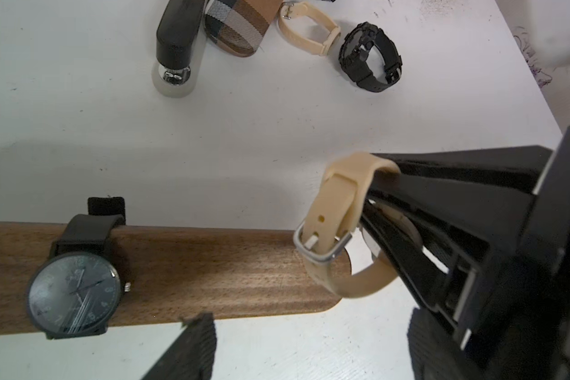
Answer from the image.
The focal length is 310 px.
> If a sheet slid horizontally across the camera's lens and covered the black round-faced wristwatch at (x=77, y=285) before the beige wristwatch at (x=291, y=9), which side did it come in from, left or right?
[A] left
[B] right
A
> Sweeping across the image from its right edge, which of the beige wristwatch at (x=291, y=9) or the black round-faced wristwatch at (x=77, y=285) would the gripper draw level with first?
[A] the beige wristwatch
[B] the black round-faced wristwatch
A
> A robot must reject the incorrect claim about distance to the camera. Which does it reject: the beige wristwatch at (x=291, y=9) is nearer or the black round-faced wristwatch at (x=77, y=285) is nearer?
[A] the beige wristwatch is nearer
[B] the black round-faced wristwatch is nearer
A
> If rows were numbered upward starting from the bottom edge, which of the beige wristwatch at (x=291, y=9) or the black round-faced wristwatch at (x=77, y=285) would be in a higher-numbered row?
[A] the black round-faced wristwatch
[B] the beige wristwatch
B
